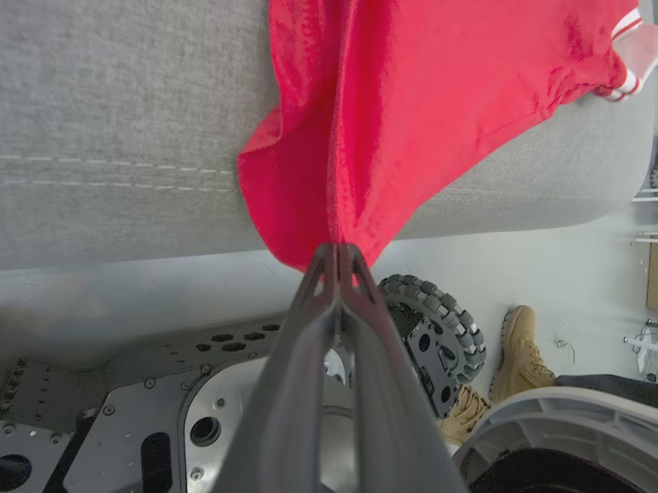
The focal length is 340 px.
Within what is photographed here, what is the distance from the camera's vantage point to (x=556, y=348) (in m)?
1.20

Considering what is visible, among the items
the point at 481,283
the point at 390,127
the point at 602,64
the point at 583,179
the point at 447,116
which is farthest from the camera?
the point at 481,283

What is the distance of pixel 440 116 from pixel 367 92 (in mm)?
49

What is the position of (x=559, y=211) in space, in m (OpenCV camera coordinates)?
(0.228, -0.035, 0.326)

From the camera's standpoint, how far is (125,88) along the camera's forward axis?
95 mm

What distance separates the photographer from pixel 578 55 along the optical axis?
0.687ft

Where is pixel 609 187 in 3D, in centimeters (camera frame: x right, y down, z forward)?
(32.6, -6.9, 37.9)

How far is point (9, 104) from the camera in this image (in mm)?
81

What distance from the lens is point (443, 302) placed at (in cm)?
48.5

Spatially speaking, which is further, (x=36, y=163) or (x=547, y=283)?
(x=547, y=283)

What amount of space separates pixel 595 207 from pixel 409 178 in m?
0.36

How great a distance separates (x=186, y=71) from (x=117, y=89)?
0.84 inches

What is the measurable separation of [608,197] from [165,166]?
0.48 metres

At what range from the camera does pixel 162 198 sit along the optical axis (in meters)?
0.12

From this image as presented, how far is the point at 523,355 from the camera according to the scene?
88.3 centimetres

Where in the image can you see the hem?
(328, 226)

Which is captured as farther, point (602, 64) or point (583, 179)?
point (583, 179)

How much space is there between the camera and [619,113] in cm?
32.6
